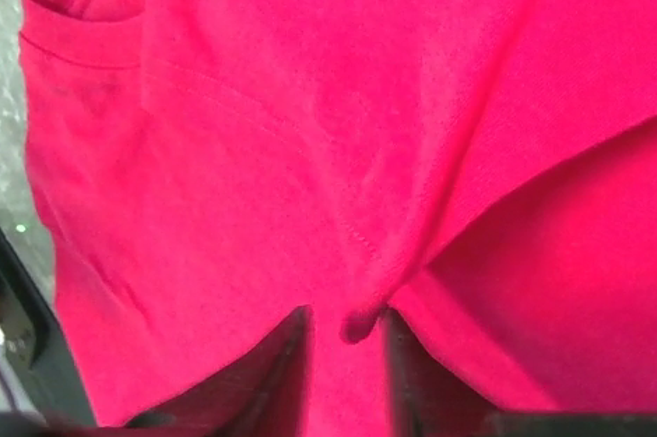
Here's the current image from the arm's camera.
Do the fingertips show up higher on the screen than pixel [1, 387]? Yes.
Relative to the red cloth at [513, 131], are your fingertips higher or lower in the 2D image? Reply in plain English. The fingertips are lower in the 2D image.
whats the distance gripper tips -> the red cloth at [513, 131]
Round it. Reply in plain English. I estimate 0.07 m.
